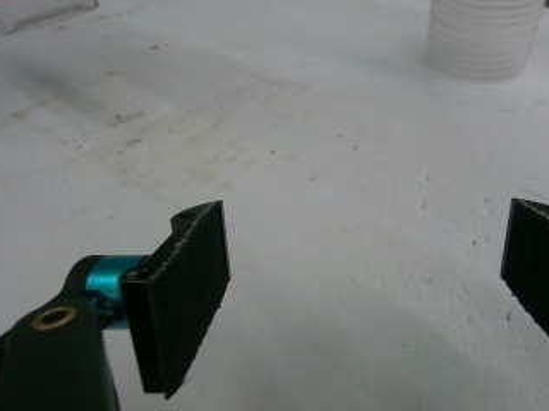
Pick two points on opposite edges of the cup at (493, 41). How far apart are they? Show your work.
True span ~ 6.3 cm
Edge pixels: (428, 41), (530, 41)
Span in pixels = 530 - 428 = 102 px
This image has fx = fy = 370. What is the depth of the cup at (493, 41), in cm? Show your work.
Depth = focal length * true span / span in pixels = 370 * 6.3 / 102 = 22.9 cm
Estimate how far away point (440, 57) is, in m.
0.25
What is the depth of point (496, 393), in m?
0.11
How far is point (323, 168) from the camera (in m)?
0.19
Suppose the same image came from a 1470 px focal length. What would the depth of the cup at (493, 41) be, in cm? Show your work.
Depth = focal length * true span / span in pixels = 1470 * 6.3 / 102 = 90.8 cm
